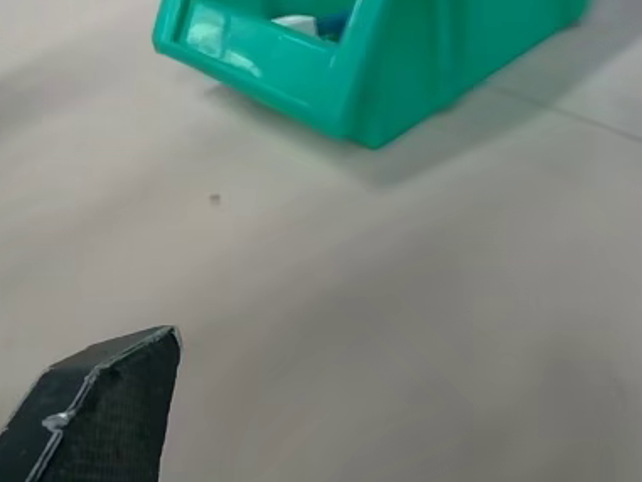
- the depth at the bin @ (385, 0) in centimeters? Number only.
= 20.2
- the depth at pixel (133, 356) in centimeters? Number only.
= 8.5
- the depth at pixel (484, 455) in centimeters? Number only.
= 13.0
